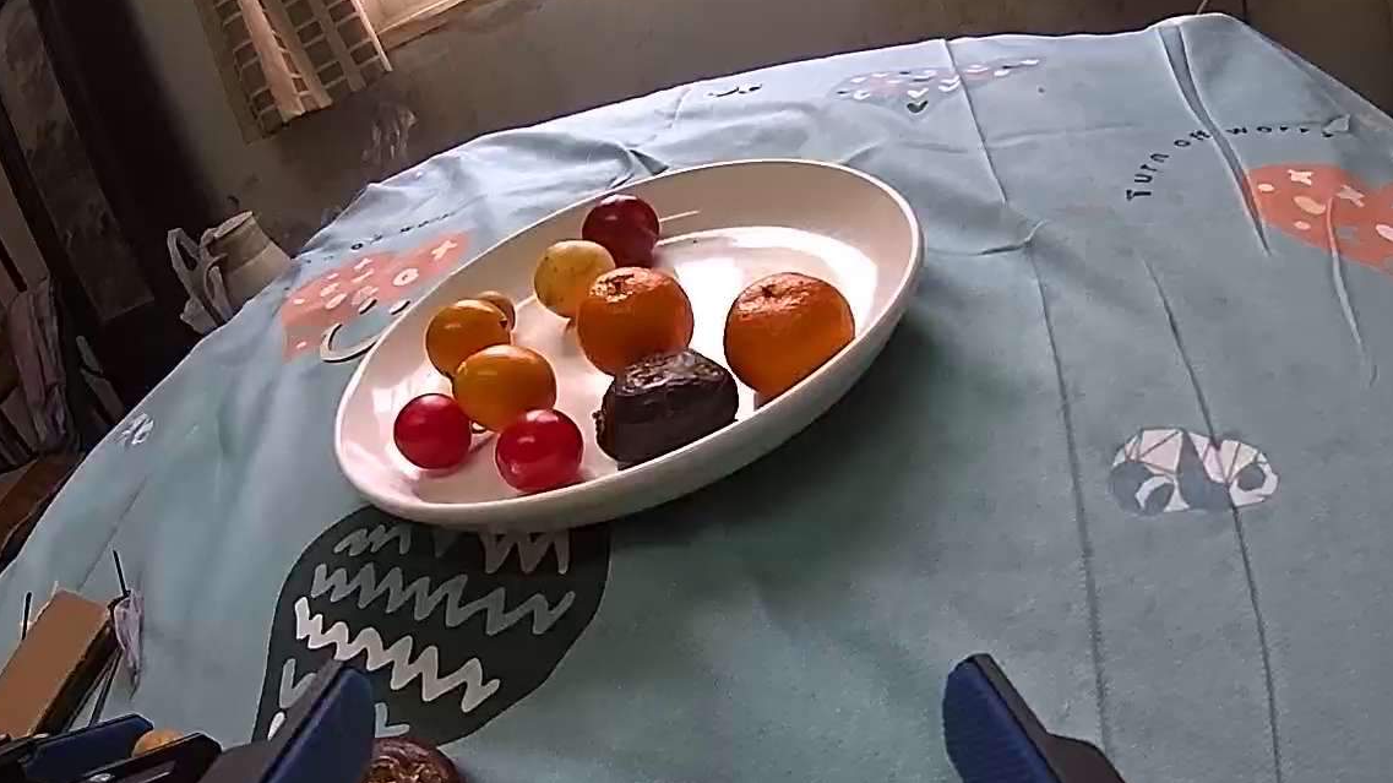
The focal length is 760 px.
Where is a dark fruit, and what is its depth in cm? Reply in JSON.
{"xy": [670, 397], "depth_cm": 23.7}
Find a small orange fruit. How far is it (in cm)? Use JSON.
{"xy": [506, 381], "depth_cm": 27.3}
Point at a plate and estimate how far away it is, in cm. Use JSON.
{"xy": [779, 215], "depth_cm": 34.8}
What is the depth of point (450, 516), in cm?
22.0
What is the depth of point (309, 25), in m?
1.009
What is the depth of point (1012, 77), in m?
0.418
